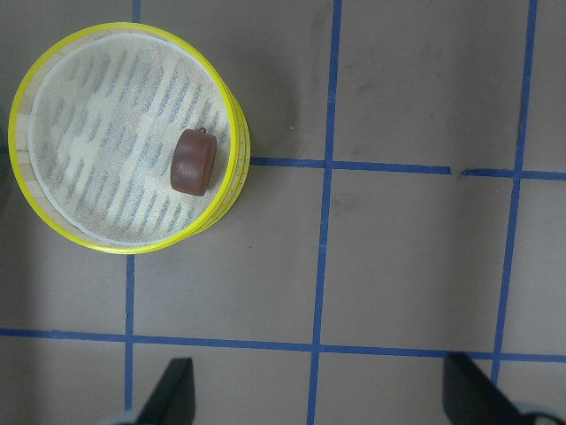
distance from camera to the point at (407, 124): 50.4 cm
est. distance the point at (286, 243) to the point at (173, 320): 17.8 cm
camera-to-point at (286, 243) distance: 52.0 cm
